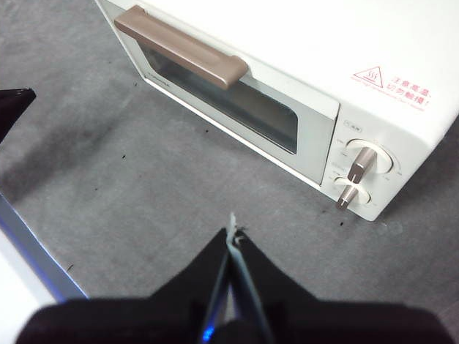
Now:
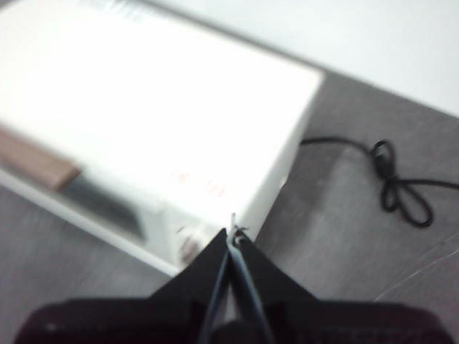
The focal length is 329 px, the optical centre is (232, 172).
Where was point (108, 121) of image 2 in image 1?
[279, 10]
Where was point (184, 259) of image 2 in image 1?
[353, 170]
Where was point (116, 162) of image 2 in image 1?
[290, 57]
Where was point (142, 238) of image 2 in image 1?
[290, 148]
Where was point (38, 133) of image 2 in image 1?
[207, 25]
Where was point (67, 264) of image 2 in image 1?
[210, 168]
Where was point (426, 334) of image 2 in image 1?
on the gripper
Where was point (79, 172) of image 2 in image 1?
[248, 68]
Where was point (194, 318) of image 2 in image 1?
on the gripper
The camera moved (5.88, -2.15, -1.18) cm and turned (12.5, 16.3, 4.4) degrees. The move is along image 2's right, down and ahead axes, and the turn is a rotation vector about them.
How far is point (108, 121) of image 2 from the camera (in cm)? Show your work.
Same point in image 1: (279, 10)
Lens distortion: small
Without the rotation = (279, 10) rotated by (-12.5, -16.3, -4.4) degrees = (175, 92)
Shift in x = 175 - 108 = 67 px
Pixels from centre = 175 - 232 = -57 px
Depth = (focal length × move right - pixels from centre × move ahead) / shift = (329 × 5.88 - (-57) × (-1.18)) / 67 = (1934.52 - 67.26) / 67 = 1867.26 / 67 = 27.9 cm
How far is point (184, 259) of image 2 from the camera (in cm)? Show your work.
Same point in image 1: (353, 170)
Lens distortion: small
Without the rotation = (353, 170) rotated by (-12.5, -16.3, -4.4) degrees = (258, 236)
Shift in x = 258 - 184 = 74 px
Pixels from centre = 258 - 232 = 26 px
Depth = (focal length × move right - pixels from centre × move ahead) / shift = (329 × 5.88 - 26 × (-1.18)) / 74 = (1934.52 - (-30.68)) / 74 = 1965.2 / 74 = 26.6 cm
